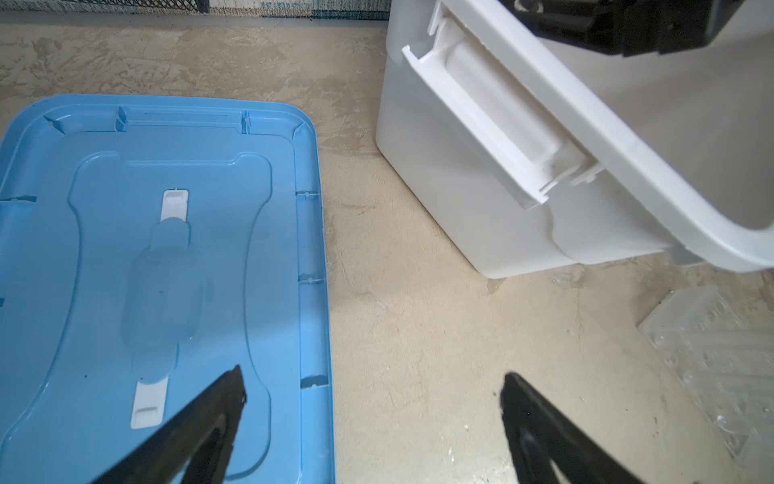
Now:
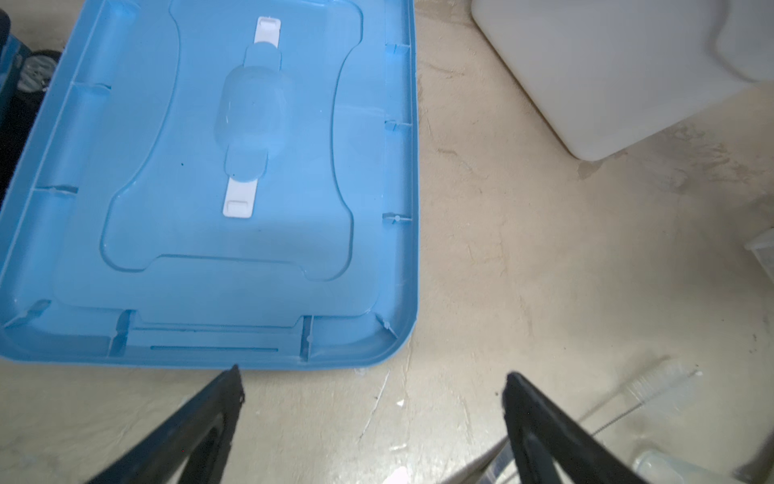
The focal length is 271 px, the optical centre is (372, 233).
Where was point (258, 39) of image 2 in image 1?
[164, 216]
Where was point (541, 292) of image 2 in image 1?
[462, 425]
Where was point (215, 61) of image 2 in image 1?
[120, 249]
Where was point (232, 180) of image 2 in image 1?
[140, 385]
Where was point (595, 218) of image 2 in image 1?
[506, 331]
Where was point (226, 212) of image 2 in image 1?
[134, 424]
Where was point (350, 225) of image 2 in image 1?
[267, 404]
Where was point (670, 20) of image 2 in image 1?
[516, 210]
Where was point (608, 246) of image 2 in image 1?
[519, 358]
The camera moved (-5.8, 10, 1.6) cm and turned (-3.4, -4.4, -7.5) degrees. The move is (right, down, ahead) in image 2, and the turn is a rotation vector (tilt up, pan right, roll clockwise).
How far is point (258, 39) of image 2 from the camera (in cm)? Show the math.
In image 1: (164, 216)
Lens distortion: small, but non-square pixels can throw off triangulation
Estimated depth ≈ 22.2 cm
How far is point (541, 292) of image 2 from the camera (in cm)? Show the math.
In image 1: (462, 425)
Lens distortion: small, but non-square pixels can throw off triangulation
Estimated depth ≈ 20.7 cm
